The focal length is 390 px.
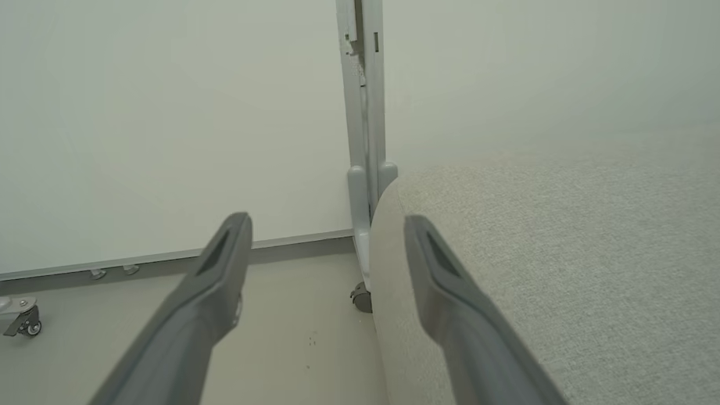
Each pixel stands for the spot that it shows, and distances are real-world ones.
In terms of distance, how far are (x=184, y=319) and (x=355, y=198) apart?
0.77 m

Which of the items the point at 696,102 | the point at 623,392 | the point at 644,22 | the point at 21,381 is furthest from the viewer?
the point at 696,102

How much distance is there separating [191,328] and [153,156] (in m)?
0.78

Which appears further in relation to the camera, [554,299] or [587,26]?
[587,26]

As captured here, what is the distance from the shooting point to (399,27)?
2.311ft

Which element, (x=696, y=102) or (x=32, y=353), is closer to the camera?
(x=32, y=353)

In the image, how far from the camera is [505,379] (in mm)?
67

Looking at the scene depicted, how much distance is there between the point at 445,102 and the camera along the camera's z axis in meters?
0.78

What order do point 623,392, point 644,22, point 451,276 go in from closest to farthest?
point 451,276 < point 623,392 < point 644,22

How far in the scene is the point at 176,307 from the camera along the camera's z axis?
0.07 m

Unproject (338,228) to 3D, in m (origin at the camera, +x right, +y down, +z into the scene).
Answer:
(-0.050, 0.061, 0.890)

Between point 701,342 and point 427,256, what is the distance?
0.860 ft

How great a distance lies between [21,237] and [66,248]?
0.333ft

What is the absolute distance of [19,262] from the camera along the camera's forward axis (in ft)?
2.62

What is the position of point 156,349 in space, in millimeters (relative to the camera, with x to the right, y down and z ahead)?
(-37, 27, 65)

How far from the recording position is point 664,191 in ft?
1.31

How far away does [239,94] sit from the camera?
0.71 meters

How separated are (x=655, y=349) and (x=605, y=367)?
0.03 m

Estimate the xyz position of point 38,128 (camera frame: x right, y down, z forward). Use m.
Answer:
(-0.635, -0.146, 0.672)

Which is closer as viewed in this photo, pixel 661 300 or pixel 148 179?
pixel 661 300

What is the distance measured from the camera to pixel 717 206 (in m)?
0.37

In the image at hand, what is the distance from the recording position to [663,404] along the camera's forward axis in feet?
0.75
